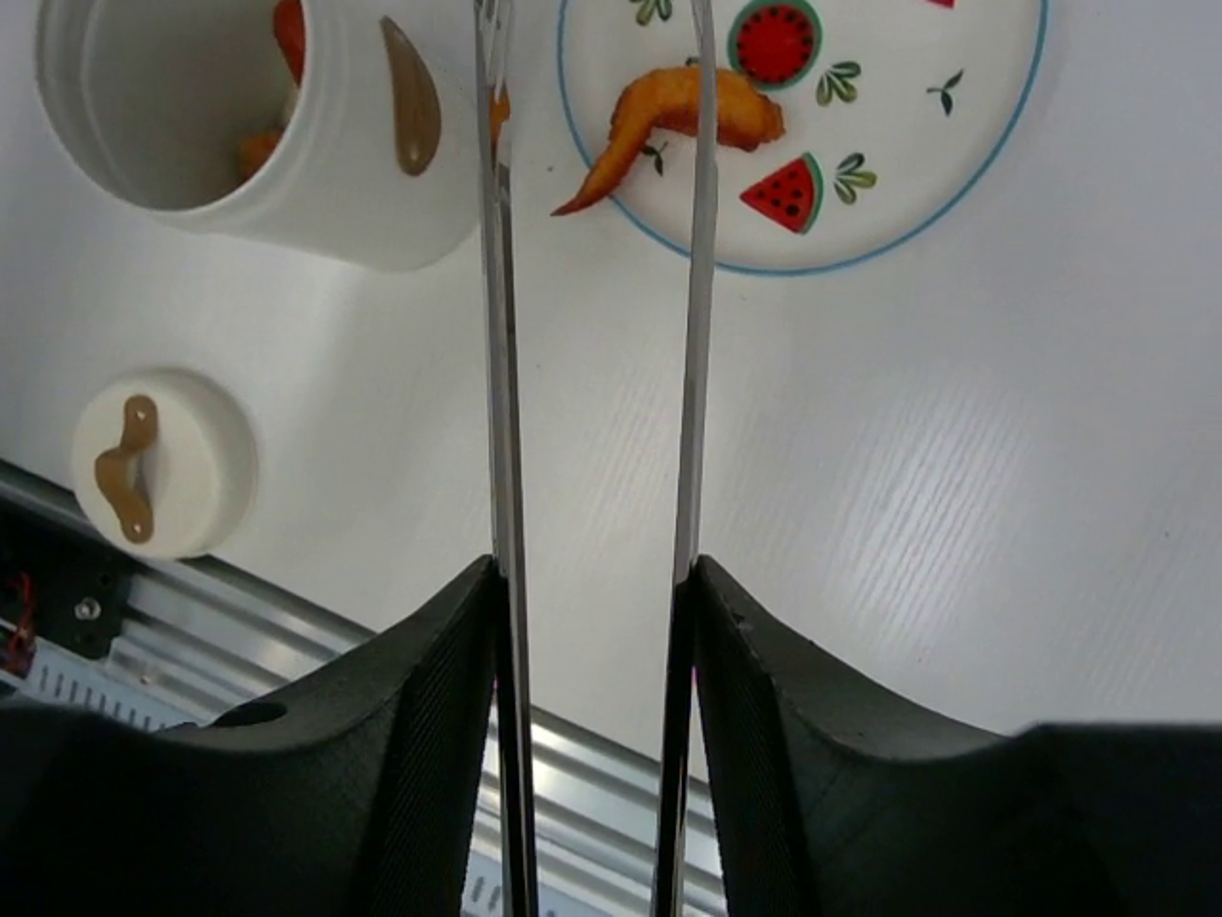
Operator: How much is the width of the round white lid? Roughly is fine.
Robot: 0.10 metres
